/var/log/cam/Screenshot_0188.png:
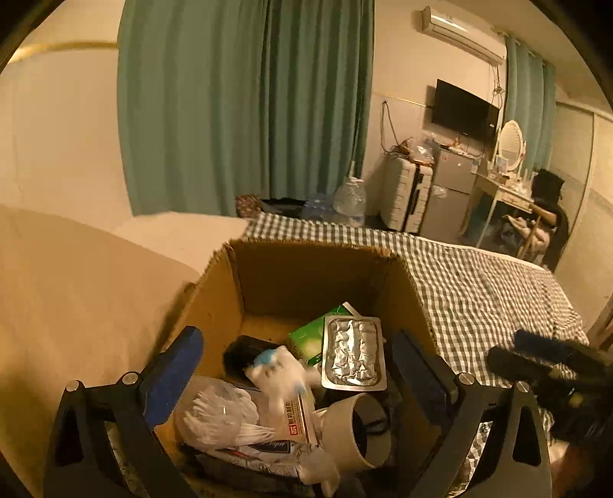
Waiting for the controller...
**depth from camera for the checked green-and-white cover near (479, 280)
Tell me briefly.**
About 43.8 centimeters from the camera.

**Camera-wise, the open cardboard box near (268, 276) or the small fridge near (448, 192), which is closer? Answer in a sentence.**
The open cardboard box is closer.

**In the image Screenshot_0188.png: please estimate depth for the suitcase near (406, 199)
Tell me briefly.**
Approximately 155.2 centimeters.

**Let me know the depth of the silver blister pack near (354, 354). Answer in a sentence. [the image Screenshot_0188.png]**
The camera is 21.9 centimeters from the silver blister pack near (354, 354).

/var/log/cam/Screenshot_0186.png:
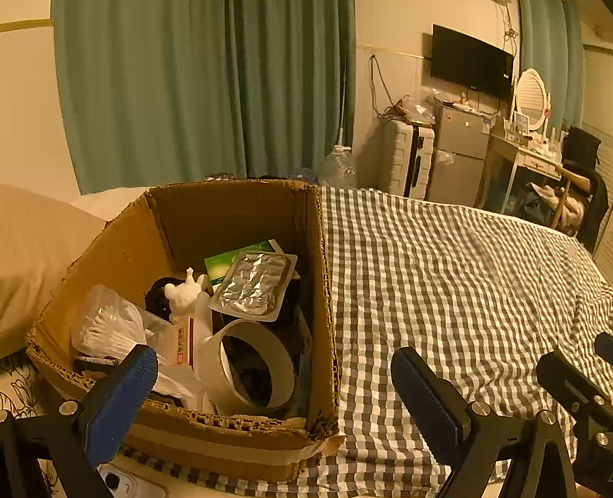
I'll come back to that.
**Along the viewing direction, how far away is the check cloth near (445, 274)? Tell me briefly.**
Roughly 42.2 centimeters.

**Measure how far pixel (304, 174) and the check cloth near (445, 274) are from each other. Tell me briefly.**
Roughly 151.9 centimeters.

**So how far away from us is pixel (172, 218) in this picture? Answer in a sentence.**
It's about 31.9 centimeters away.

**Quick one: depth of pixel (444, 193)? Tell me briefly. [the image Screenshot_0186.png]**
Approximately 170.9 centimeters.

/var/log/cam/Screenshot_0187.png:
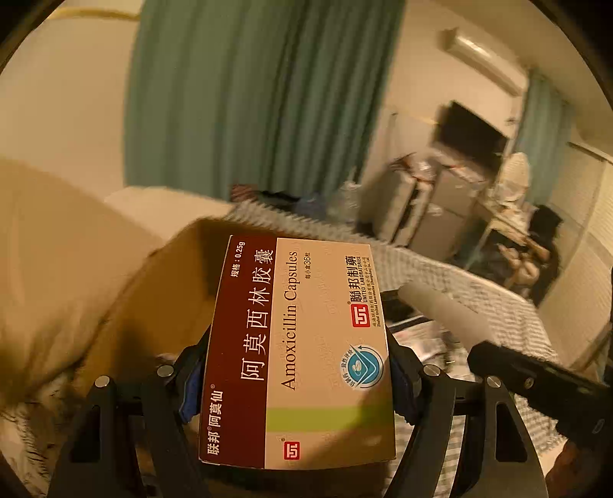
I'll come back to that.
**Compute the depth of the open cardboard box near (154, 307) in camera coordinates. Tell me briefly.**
Estimated at 21.5 centimeters.

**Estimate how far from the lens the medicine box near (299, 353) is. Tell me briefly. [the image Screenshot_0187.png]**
Estimated at 8.6 centimeters.

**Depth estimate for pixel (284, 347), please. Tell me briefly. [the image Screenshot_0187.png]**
Maybe 8.7 centimeters.

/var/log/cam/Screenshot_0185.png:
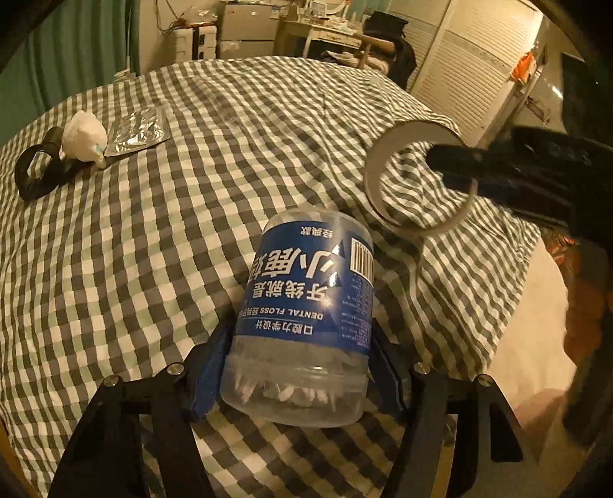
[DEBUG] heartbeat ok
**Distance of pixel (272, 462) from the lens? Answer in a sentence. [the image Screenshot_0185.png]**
The depth is 8.4 centimeters.

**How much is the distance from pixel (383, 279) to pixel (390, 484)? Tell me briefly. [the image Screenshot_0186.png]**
Roughly 27.9 centimeters in a straight line.

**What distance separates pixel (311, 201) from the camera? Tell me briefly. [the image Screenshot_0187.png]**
Close to 173.3 centimeters.

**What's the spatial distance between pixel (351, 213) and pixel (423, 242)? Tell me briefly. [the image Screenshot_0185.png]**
About 6.4 centimeters.

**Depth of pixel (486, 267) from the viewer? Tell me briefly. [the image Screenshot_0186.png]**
Somewhere near 43.6 centimeters.

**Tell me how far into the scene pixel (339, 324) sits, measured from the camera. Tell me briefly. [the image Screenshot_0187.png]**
9.4 centimeters, roughly.

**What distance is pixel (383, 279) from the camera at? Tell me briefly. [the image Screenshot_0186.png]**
Around 40.6 centimeters.

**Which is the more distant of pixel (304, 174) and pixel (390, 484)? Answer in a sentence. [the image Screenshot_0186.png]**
It would be pixel (304, 174).

